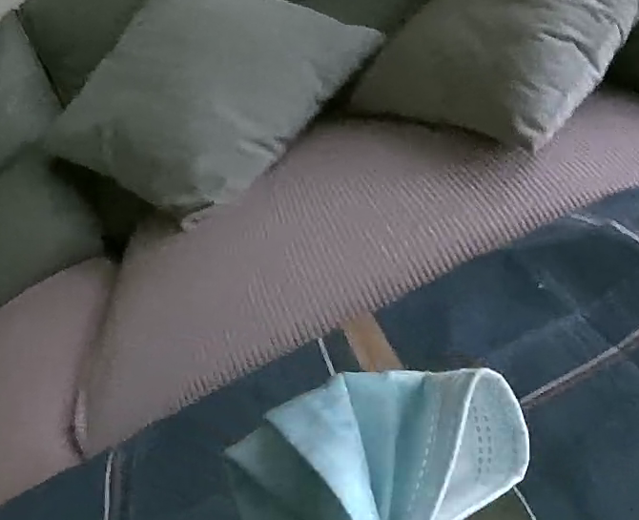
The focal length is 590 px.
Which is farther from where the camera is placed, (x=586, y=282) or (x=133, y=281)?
(x=133, y=281)

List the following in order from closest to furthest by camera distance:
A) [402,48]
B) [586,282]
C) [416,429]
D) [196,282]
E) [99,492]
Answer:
[416,429], [586,282], [99,492], [196,282], [402,48]

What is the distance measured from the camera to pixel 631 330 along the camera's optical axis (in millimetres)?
292

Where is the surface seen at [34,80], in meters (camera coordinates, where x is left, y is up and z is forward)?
(0.503, 0.344, 0.934)

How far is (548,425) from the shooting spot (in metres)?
0.271

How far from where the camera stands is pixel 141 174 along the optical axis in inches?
28.99

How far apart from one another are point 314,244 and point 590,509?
0.356 metres

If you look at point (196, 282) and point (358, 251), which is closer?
point (358, 251)

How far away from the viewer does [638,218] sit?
36.1cm

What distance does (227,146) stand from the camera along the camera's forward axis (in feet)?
2.288

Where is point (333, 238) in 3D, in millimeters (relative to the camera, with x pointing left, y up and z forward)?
(-12, 20, 530)

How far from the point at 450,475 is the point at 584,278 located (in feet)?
0.939

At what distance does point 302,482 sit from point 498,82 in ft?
1.567

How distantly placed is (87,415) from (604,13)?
0.617 m

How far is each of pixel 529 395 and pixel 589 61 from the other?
34.8 cm

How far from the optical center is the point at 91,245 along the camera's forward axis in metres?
0.911

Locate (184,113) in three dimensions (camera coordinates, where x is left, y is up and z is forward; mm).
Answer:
(166, 187, 702)

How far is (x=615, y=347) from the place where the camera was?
0.290 metres

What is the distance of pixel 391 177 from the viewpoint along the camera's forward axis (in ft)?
1.867

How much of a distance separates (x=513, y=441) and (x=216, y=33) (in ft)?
2.429

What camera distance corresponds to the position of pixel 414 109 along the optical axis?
63.9 cm

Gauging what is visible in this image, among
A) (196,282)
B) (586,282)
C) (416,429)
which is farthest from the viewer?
(196,282)

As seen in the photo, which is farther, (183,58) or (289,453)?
(183,58)
